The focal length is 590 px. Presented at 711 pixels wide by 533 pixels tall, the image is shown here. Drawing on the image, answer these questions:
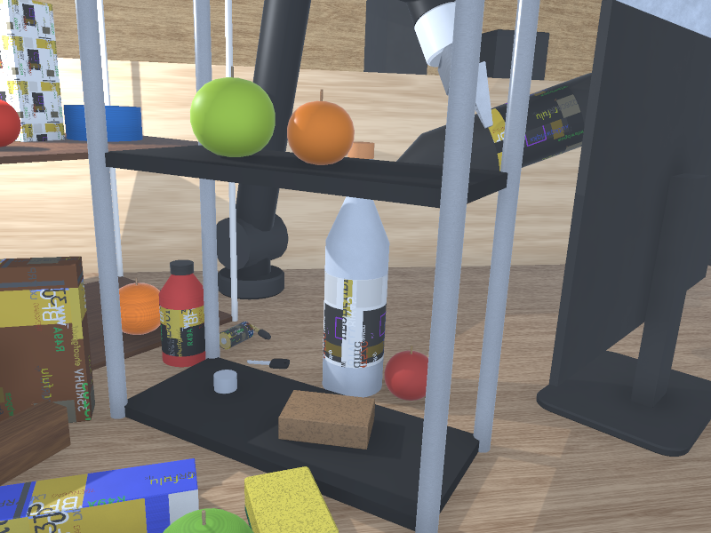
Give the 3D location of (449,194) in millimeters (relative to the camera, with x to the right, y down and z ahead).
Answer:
(65, -49, 408)

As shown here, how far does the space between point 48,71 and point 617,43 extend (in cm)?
72.7

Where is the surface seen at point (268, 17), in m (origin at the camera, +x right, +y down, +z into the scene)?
(-0.133, -0.382, 0.906)

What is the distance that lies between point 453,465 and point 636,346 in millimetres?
482

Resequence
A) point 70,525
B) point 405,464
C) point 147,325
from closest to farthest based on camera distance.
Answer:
point 70,525 → point 405,464 → point 147,325

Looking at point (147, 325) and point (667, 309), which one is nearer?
point (667, 309)

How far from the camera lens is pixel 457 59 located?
15.16 inches

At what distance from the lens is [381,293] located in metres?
0.70

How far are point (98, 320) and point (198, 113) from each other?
496 mm

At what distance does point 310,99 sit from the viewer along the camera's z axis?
1154 mm

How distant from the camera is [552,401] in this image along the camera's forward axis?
707 millimetres

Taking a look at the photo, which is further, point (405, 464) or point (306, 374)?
point (306, 374)

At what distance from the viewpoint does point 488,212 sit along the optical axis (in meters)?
1.29

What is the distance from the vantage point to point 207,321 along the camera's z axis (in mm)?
764

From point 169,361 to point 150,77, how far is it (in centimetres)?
57.9

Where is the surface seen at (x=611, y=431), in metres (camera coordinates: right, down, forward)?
(0.282, 0.182, 0.653)

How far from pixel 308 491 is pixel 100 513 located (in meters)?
0.16

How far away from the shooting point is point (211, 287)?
75.1 cm

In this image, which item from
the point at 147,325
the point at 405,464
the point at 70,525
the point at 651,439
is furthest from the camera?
the point at 147,325

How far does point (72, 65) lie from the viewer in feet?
3.48

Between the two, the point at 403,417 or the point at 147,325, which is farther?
the point at 147,325

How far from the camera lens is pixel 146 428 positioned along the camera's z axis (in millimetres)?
635

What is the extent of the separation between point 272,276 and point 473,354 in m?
0.40
